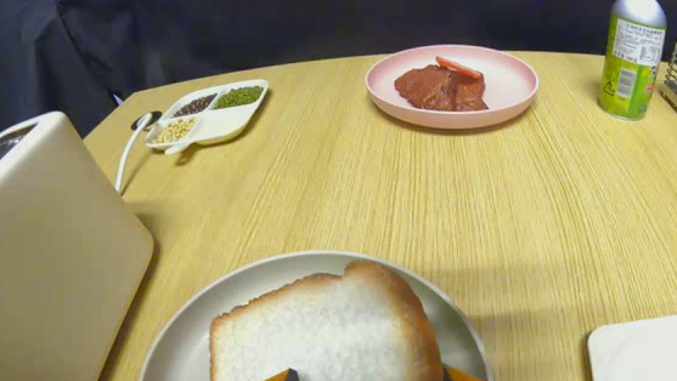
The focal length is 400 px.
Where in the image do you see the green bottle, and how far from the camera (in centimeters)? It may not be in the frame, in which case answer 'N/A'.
(632, 53), 30 centimetres
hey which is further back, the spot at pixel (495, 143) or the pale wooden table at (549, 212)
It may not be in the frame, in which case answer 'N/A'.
the spot at pixel (495, 143)
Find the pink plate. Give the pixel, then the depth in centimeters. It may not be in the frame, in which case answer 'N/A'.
(508, 84), 44 centimetres
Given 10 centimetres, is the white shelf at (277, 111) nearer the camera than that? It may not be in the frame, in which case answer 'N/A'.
N/A
